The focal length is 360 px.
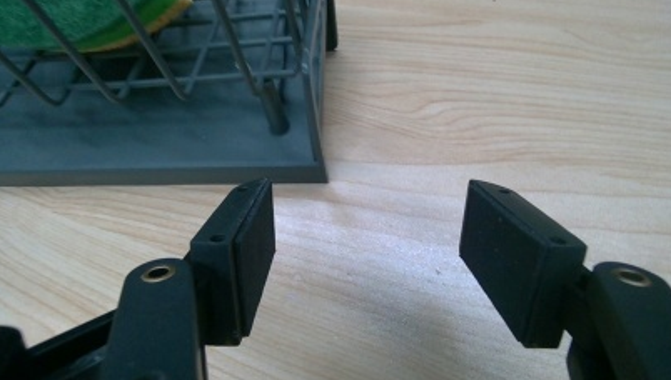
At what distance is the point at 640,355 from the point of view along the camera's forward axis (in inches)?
1.93

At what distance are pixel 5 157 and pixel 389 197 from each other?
184mm

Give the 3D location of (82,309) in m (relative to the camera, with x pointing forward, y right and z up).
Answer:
(0.144, -0.101, -0.048)

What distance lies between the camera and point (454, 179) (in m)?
0.16

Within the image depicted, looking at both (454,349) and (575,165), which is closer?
(454,349)

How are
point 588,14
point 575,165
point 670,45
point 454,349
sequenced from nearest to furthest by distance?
point 454,349 → point 575,165 → point 670,45 → point 588,14

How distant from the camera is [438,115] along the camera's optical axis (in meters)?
0.18

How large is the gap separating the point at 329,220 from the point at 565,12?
0.19 meters

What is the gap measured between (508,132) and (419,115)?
4.1 cm

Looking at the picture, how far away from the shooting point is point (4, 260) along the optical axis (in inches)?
6.28

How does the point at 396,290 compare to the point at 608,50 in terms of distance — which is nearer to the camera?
the point at 396,290

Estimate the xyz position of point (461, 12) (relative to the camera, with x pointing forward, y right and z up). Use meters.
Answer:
(0.219, 0.076, 0.108)

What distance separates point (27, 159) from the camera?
17.3 centimetres

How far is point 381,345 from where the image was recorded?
125mm

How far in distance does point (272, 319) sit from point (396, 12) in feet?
0.63

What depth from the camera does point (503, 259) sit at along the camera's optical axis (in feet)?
0.27

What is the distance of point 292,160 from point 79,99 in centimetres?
11.4

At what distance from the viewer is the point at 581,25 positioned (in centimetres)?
20.2

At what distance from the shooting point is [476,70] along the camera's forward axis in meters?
0.19

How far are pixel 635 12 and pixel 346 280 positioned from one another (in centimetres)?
22.2

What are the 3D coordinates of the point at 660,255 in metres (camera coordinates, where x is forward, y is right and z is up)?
(0.132, 0.120, -0.024)

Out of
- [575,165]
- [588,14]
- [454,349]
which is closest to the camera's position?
[454,349]

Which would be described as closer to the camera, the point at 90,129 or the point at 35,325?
the point at 35,325
